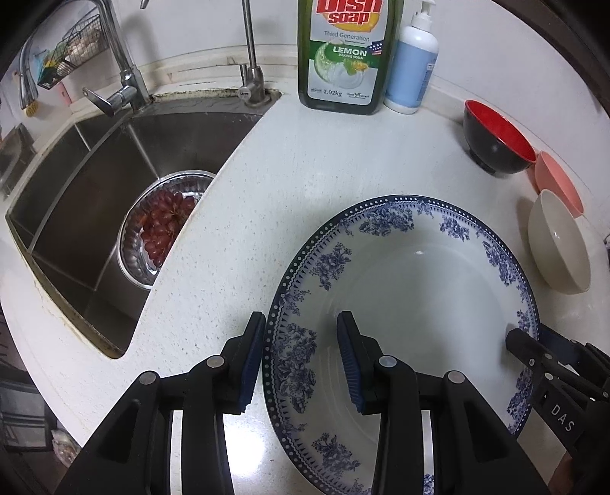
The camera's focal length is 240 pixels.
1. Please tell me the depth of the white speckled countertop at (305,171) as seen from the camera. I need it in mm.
193
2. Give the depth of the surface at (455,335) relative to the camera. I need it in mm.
124
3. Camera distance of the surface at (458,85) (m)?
0.215
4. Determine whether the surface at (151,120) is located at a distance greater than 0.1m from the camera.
Yes
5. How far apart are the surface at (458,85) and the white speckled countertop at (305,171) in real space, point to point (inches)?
11.5
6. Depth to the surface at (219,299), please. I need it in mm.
145
